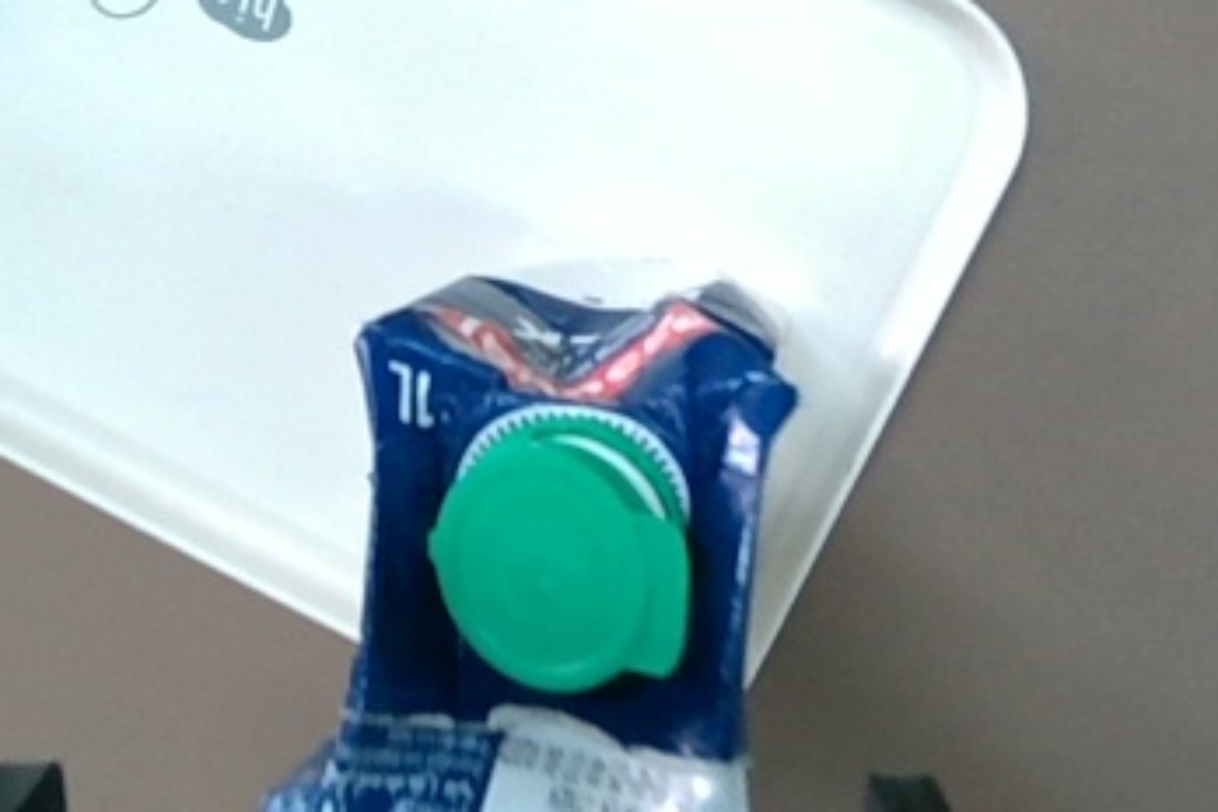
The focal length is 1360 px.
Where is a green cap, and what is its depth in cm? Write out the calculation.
Location: (565, 568)
Endpoints: (560, 407), (560, 691)
Apparent span = 691 - 407 = 284 px
True span ~ 4.3 cm
Distance from the camera = focal length * true span / apparent span = 1360 * 4.3 / 284 = 20.6 cm
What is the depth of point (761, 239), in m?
0.352
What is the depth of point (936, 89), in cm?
34.5
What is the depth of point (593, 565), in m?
0.203
